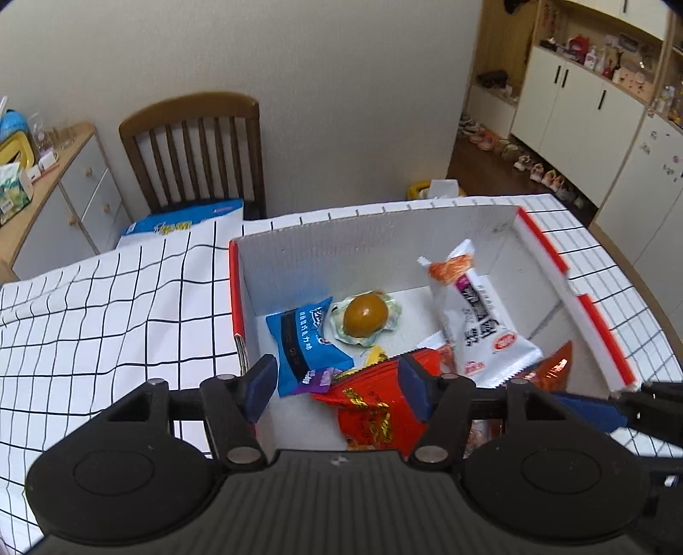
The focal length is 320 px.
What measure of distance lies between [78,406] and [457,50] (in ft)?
4.27

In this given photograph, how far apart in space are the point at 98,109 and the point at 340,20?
755 mm

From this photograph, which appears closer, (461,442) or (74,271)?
(461,442)

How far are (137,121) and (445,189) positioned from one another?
111.6cm

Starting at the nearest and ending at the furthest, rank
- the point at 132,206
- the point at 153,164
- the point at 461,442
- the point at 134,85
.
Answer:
the point at 461,442 → the point at 134,85 → the point at 153,164 → the point at 132,206

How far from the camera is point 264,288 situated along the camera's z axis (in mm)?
280

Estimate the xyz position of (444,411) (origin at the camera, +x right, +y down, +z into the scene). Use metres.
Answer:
(0.028, 0.034, 0.077)

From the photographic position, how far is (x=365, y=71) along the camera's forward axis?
2.749 ft

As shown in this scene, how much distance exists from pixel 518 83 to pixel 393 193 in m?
1.93

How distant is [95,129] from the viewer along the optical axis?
26.34 inches

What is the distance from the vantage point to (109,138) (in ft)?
2.36

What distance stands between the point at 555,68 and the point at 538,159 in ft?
2.44

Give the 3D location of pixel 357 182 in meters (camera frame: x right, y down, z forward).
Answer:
(0.077, -0.389, 1.174)

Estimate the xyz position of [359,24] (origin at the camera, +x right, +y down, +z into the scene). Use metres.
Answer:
(0.064, -0.765, 0.707)

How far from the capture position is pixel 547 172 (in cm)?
187.9

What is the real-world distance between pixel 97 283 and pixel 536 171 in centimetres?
249.7

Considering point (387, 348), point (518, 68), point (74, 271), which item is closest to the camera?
point (387, 348)

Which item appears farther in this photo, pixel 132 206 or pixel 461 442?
pixel 132 206

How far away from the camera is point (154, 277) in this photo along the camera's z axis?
0.33 metres

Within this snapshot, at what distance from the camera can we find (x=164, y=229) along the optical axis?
0.83m

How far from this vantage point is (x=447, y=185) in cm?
117.3

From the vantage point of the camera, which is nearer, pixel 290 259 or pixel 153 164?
pixel 290 259

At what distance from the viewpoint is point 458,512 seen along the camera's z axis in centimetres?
4.3
